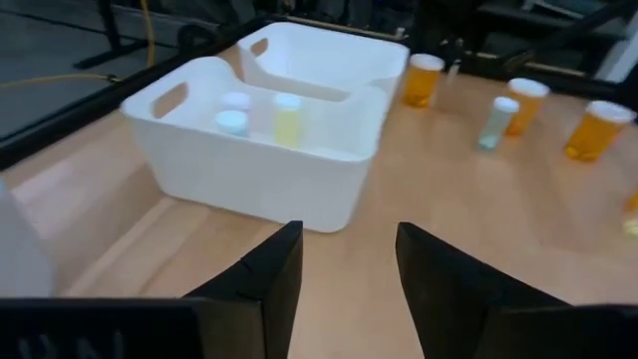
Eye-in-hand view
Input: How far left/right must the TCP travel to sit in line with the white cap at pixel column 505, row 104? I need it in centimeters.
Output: Right: 20.4 cm
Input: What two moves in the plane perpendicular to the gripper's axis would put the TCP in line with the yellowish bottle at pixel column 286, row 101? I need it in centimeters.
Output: Left: 4.5 cm, up: 2.3 cm
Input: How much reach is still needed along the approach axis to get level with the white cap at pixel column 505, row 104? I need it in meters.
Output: Around 0.288 m
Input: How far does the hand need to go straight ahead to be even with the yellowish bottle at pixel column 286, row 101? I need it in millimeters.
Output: Around 224 mm
